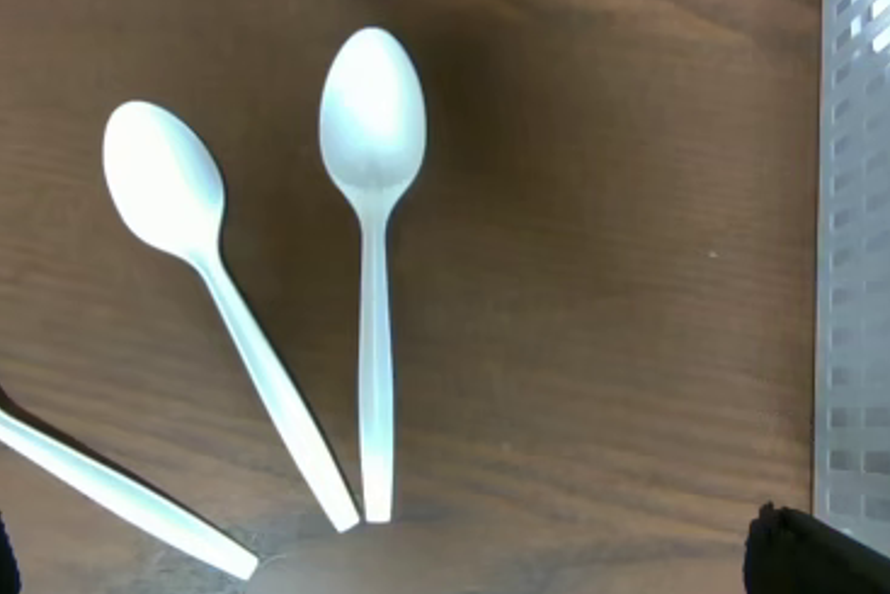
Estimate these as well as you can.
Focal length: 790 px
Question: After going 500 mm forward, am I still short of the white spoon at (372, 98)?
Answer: no

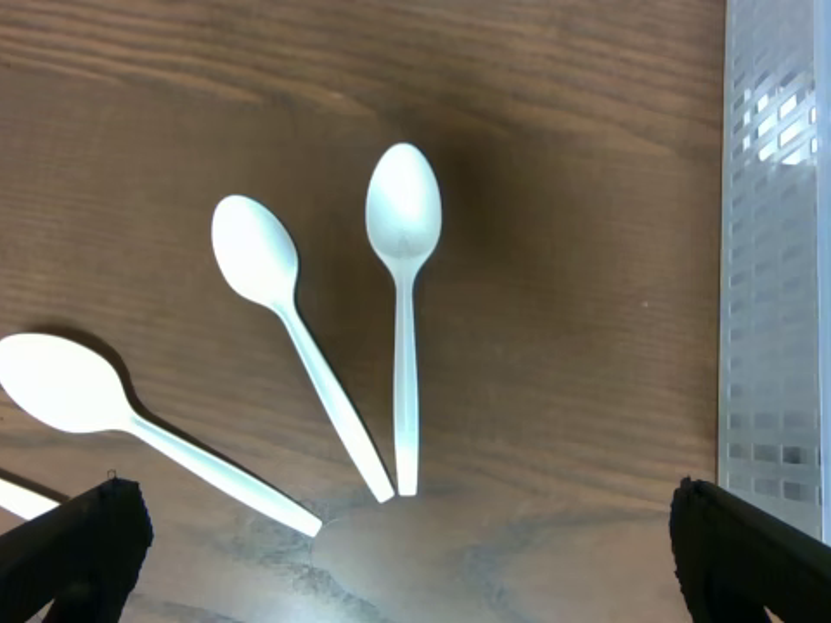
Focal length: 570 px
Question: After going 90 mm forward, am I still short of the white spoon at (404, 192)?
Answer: yes

